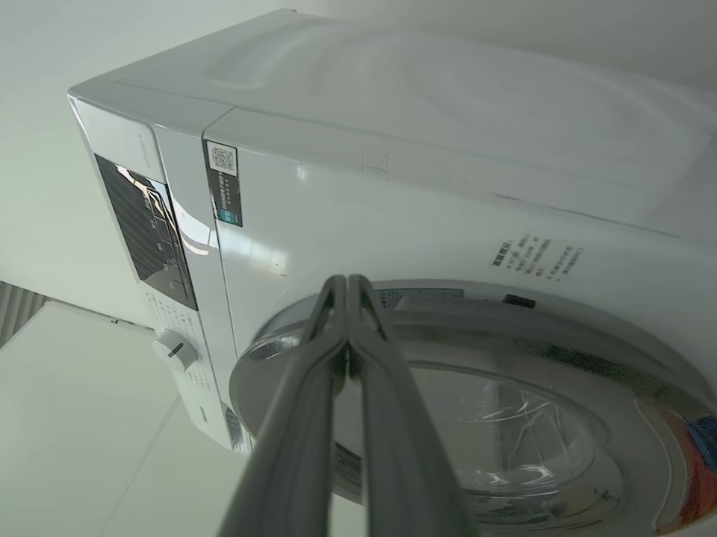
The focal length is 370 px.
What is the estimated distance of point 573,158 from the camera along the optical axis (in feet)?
0.897

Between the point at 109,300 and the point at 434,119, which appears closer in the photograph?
the point at 434,119

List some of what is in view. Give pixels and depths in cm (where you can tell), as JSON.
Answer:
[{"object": "machine", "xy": [427, 209], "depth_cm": 23.0}, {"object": "door", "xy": [525, 432]}]

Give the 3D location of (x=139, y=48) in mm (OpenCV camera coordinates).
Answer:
(-479, -483, 772)

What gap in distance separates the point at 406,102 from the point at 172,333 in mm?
361

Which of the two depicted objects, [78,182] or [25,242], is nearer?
[78,182]

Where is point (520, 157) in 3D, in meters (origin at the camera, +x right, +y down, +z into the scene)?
(0.112, -0.077, 0.261)

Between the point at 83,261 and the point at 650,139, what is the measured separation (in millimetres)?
1676

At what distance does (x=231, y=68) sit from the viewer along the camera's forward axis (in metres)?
0.331

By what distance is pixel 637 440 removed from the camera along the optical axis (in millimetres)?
282

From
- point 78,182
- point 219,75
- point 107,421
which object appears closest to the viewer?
point 219,75

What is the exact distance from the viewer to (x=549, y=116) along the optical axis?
1.106ft

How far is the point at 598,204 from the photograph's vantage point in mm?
227

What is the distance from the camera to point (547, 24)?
0.625 metres

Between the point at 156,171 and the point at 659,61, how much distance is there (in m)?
0.752

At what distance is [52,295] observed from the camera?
1593 millimetres

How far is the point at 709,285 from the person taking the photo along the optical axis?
22.4 centimetres

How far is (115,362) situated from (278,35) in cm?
152.9
